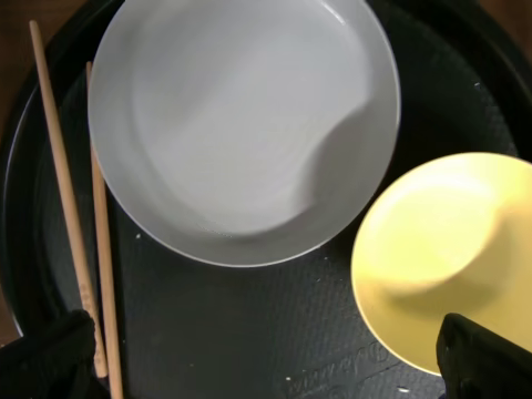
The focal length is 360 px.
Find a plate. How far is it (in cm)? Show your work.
Position in the image: (246, 123)
Edge pixels: (91, 133), (397, 133)
Size in the image = 397 - 91 = 306 px
Actual size ~ 18.5 cm
Depth = focal length * actual size / size in the image = 360 * 18.5 / 306 = 21.8 cm
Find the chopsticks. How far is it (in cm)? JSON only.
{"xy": [74, 224], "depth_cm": 23.9}
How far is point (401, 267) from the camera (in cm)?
23.0
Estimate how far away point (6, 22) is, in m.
0.247
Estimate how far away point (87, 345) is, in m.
0.092
